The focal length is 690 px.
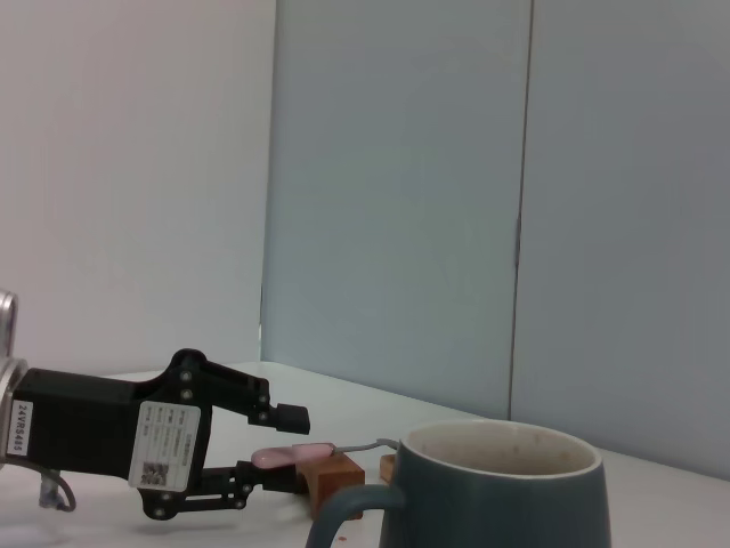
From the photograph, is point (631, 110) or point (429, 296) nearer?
point (631, 110)

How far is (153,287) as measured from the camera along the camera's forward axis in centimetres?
82.9

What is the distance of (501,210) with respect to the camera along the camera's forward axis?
690mm

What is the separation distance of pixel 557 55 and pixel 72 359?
1.954ft

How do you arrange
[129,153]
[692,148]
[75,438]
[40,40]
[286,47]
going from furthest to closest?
1. [286,47]
2. [129,153]
3. [40,40]
4. [692,148]
5. [75,438]

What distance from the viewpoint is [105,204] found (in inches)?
30.70

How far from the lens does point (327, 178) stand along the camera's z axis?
86.5 centimetres

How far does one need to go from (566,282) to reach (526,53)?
0.23 meters

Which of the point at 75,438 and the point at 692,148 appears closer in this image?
the point at 75,438

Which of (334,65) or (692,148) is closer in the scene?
(692,148)

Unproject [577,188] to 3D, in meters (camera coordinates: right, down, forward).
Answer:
(0.187, -0.079, 0.633)

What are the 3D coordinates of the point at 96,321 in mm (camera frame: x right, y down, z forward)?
(-311, 52, 783)

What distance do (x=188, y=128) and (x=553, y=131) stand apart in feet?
1.45

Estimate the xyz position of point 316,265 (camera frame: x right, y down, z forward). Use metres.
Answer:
(-0.072, -0.013, 0.879)

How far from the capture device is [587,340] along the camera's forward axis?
0.63m

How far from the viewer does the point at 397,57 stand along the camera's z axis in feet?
2.58

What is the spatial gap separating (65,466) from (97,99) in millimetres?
533

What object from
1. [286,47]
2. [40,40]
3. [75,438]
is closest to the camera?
[75,438]

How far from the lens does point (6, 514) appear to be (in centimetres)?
38.8

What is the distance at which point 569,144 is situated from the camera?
639 millimetres

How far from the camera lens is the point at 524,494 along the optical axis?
228 mm

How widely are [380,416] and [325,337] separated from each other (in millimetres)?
212

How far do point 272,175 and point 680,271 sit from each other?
0.55 meters
